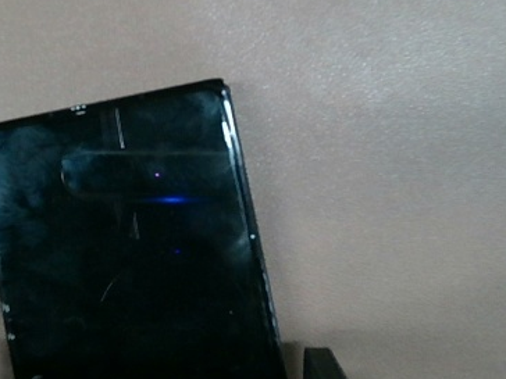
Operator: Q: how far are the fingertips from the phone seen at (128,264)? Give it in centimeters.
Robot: 4.2
